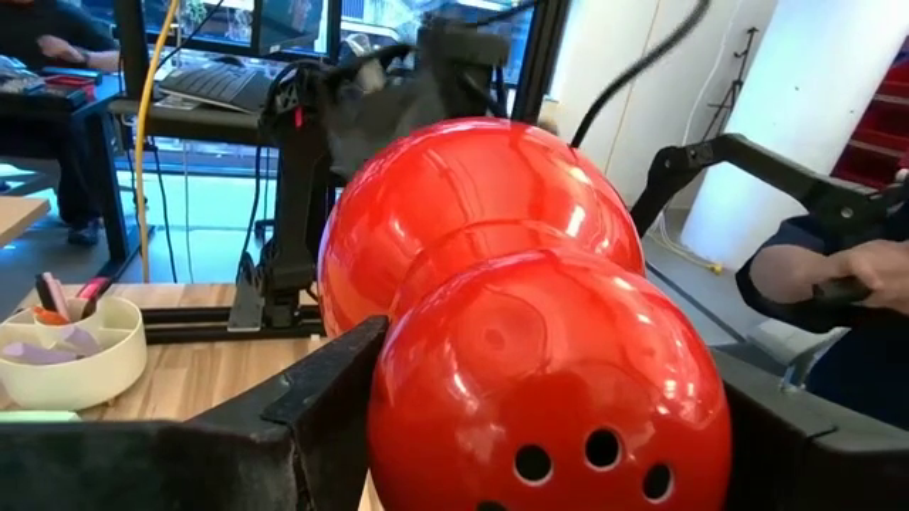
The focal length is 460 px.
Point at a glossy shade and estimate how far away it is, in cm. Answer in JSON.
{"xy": [547, 403], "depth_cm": 6.4}
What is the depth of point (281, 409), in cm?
6.3
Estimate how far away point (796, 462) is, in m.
0.058
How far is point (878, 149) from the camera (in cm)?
321.6
